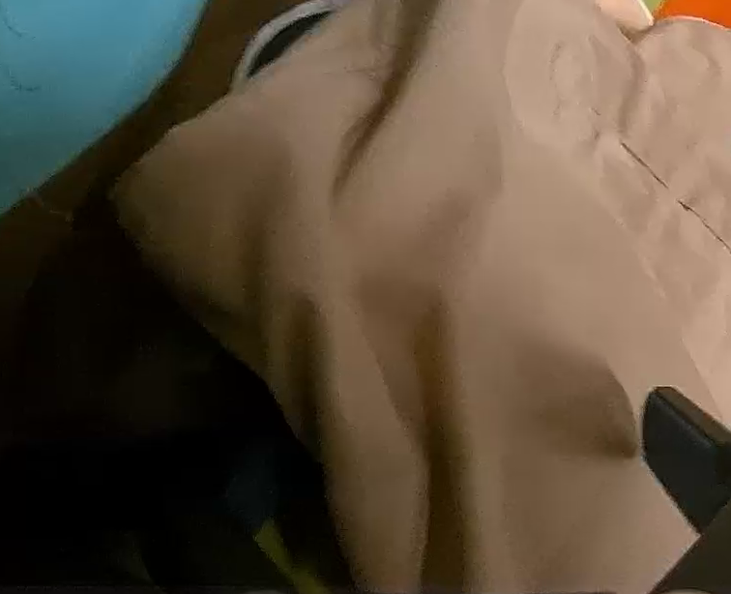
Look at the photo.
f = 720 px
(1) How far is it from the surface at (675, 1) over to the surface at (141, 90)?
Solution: 34 cm
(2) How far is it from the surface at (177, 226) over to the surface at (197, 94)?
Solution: 4 cm
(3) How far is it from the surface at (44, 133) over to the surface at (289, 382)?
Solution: 6 cm
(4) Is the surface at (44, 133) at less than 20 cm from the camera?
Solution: Yes
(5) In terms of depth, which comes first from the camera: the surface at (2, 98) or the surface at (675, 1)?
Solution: The surface at (2, 98)
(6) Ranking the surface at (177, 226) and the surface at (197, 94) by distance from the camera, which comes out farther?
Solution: The surface at (197, 94)
